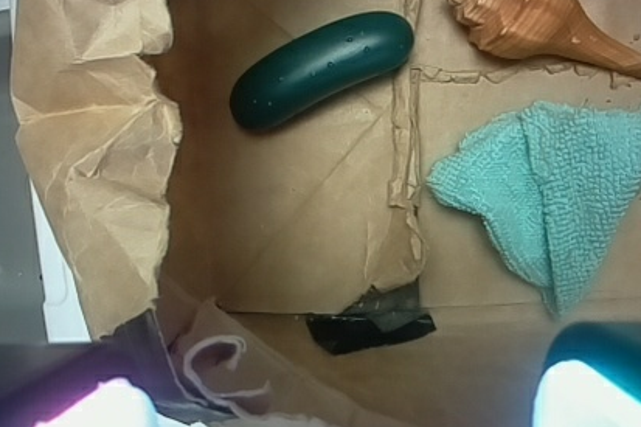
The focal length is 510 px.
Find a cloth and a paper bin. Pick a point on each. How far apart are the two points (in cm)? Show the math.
Cloth: pixel (564, 183), depth: about 16.9 cm
Paper bin: pixel (93, 109), depth: about 11.5 cm
Offset across the image: about 13.4 cm
Depth offset = 16.9 - 11.5 = 5.4 cm
Straight-line distance = sqrt(offset across the image^2 + depth offset^2) = sqrt(13.4^2 + 5.4^2) = 14.4 cm
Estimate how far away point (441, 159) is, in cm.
20.0
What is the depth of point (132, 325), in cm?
9.7
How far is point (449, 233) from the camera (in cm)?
20.0
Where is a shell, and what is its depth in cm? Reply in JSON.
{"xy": [542, 19], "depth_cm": 16.7}
